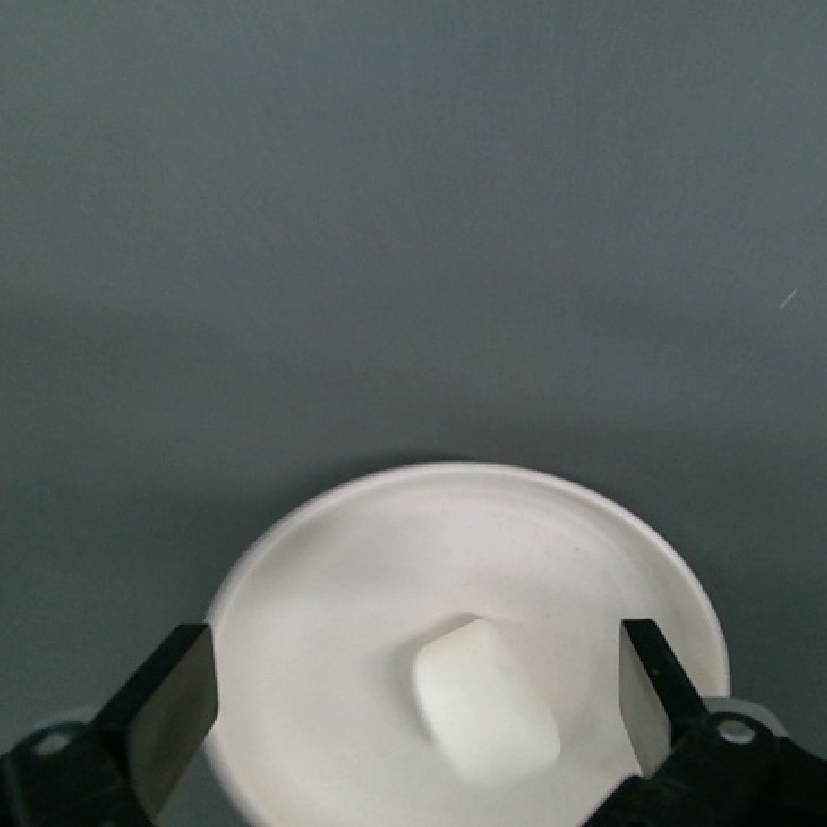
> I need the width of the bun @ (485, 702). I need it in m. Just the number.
0.046
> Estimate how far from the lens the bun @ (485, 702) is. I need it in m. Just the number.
0.281
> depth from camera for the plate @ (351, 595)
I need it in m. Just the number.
0.268
